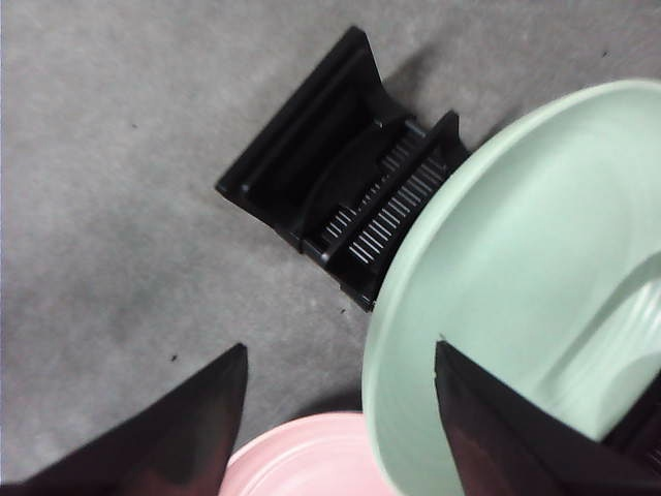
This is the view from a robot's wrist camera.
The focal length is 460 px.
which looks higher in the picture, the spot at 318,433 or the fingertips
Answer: the fingertips
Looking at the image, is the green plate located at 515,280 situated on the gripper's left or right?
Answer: right
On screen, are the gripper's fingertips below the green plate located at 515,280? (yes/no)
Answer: yes
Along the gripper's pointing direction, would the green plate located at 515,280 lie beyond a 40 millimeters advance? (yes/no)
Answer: yes
